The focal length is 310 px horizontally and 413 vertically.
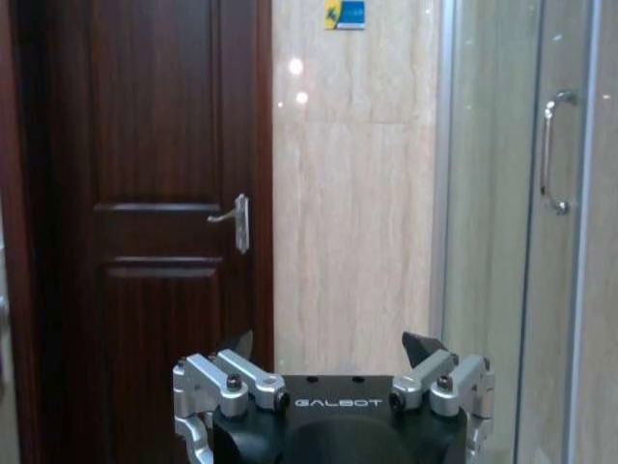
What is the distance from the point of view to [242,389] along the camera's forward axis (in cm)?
12.5

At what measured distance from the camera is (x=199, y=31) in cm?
102.5

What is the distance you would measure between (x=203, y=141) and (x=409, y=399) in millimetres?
1051

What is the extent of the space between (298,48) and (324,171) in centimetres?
28.8

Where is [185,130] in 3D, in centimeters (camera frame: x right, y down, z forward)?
(-42.4, -27.0, 104.1)

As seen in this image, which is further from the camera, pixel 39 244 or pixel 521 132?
pixel 39 244

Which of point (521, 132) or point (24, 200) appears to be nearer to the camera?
point (521, 132)

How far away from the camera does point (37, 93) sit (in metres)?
0.94

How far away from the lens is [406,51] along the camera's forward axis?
94.9 centimetres

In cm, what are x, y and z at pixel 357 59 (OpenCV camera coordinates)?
(13.7, -40.8, 94.7)

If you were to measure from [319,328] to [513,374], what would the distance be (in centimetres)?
52.9

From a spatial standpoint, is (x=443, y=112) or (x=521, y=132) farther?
(x=443, y=112)

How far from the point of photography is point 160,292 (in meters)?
1.07

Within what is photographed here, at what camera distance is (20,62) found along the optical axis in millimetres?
904

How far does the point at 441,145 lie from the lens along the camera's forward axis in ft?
3.19

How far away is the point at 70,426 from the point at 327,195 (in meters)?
1.08

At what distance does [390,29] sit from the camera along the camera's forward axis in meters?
0.94

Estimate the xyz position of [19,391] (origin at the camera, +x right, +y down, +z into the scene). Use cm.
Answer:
(-91.3, 35.5, 96.7)

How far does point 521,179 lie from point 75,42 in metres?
1.34

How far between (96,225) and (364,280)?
91.1 cm

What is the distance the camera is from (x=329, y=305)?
1001mm
